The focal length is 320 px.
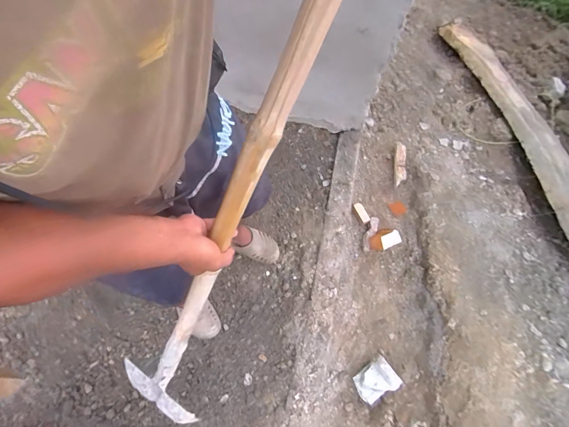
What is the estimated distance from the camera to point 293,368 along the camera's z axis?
3.637 ft

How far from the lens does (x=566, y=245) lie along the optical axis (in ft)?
4.003

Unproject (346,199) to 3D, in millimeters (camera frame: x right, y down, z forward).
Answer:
(260, -57, 1348)

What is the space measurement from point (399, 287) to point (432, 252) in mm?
191

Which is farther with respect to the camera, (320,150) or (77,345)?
(320,150)

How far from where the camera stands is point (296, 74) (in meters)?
0.387

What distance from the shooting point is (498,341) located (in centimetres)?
107.0

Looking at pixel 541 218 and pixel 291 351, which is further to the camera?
pixel 541 218

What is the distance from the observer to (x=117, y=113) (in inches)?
10.42

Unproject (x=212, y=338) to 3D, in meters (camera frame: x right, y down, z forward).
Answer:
(-0.260, 0.449, 1.154)

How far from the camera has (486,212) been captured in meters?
1.340

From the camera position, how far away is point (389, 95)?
68.64 inches

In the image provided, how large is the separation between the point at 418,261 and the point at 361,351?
42.4 centimetres

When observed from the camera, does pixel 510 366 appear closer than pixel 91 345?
Yes

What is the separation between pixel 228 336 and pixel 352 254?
59.3 centimetres

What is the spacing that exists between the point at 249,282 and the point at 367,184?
706 mm

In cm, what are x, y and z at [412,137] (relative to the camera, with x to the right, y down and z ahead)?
(62.5, -37.0, 157.0)

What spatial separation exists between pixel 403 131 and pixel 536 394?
3.771ft

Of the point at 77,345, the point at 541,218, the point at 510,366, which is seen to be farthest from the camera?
the point at 541,218

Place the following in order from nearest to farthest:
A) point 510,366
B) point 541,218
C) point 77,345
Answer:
point 510,366 → point 77,345 → point 541,218

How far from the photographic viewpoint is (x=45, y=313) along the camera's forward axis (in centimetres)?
116.4

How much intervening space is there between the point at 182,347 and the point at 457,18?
239.1 cm

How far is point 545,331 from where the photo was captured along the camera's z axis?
108.8 cm
